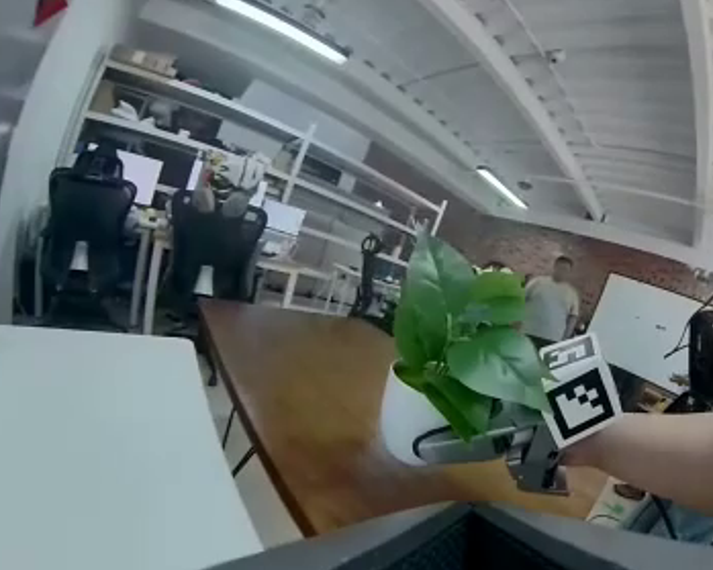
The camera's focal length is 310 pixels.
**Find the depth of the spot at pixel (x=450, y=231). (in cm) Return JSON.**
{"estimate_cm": 562.2}

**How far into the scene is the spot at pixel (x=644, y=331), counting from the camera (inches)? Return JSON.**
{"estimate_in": 80.8}

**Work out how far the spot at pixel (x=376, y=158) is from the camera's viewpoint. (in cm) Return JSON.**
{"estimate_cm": 463.3}

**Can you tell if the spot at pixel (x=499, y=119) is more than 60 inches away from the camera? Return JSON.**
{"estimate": true}

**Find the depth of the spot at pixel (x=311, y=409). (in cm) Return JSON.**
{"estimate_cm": 48.7}

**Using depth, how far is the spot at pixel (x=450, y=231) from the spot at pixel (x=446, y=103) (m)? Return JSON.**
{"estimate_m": 2.605}

